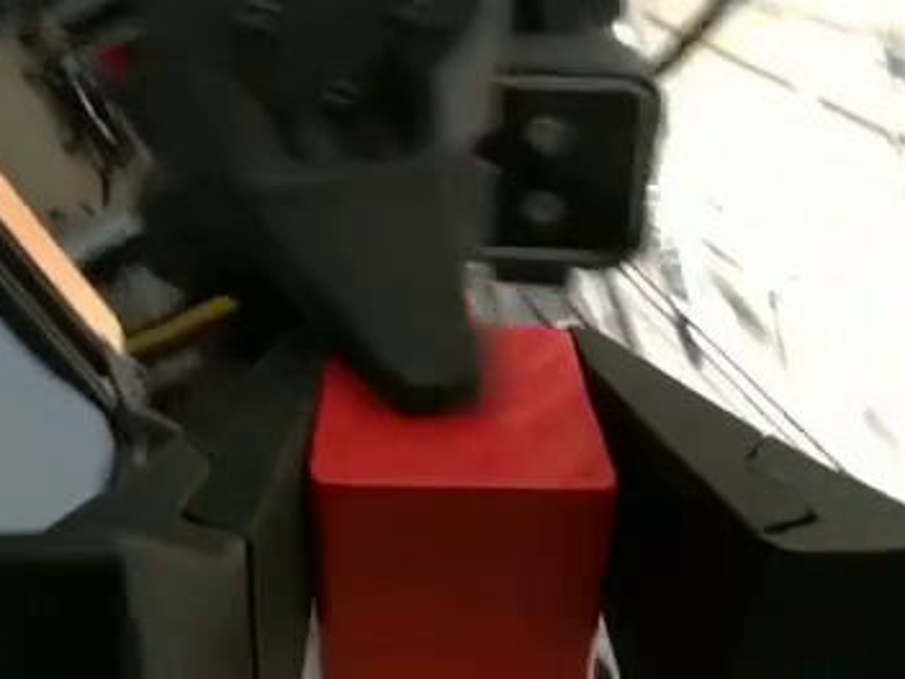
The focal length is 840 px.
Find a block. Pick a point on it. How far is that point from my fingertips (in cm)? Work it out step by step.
Where the fingertips would meet: at (436, 364), depth ≈ 10.9 cm
Block: at (458, 461), depth ≈ 7.9 cm
Ahead = object depth - fingertip depth = 7.9 - 10.9 = -3.0 cm
Right of the fingertips ≈ -0.1 cm
Down from the fingertips ≈ 0.4 cm
Total distance = sqrt(ahead^2 + right^2 + down^2) = sqrt((-3.0)^2 + (-0.1)^2 + 0.4^2) = 3.0 cm
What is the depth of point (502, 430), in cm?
8.3
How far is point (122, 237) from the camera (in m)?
2.77
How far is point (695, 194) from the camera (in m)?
4.20
